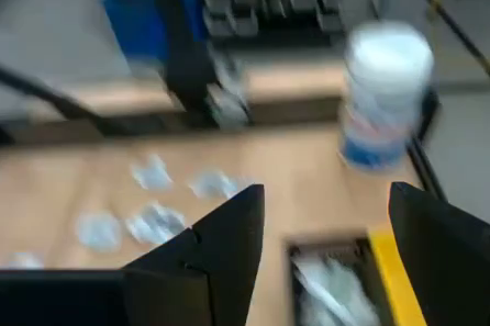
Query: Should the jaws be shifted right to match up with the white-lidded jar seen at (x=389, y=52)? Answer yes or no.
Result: Yes
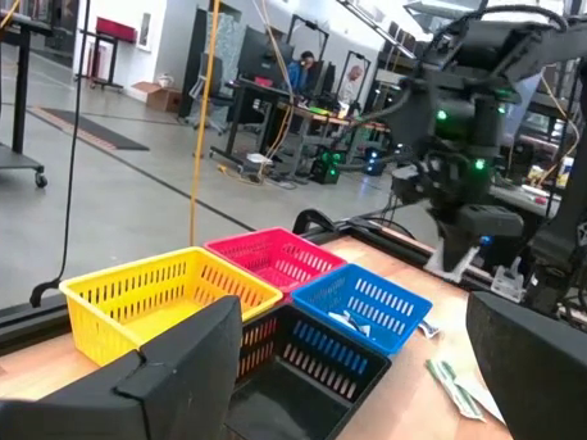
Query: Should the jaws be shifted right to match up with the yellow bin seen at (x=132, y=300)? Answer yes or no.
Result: No
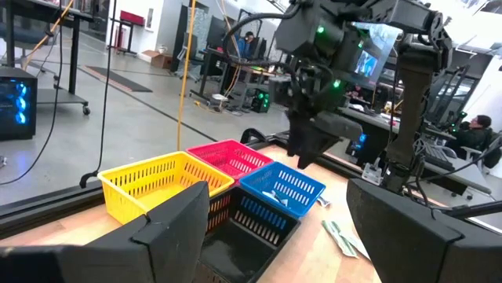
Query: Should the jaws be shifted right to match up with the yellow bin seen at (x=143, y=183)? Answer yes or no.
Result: No
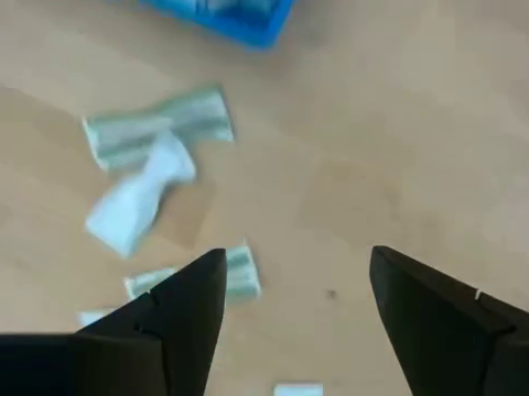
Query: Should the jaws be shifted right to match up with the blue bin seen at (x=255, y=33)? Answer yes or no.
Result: No
